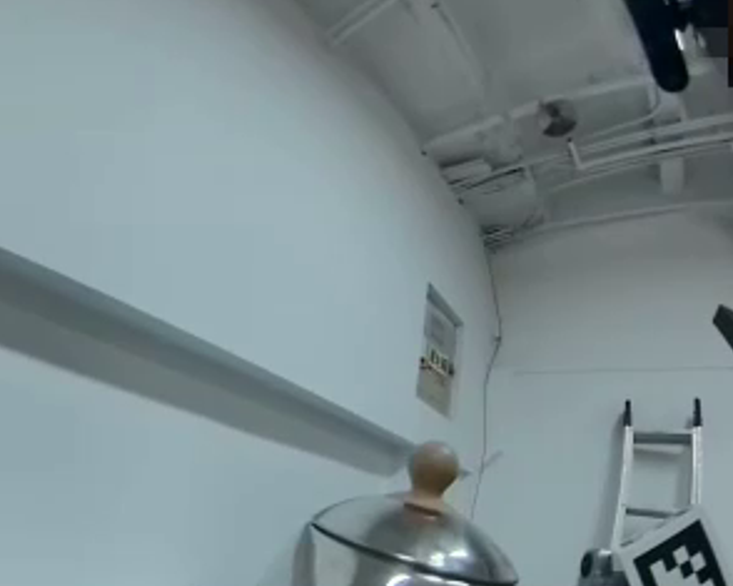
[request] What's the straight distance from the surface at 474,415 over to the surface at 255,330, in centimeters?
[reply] 143.3 cm
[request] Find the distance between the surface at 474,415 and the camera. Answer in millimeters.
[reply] Roughly 1932 mm.
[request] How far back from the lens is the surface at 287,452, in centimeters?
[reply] Approximately 108.0 cm.
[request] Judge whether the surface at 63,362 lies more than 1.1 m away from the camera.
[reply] no
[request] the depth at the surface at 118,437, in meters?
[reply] I'd estimate 0.672 m.
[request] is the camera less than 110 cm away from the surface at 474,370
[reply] no
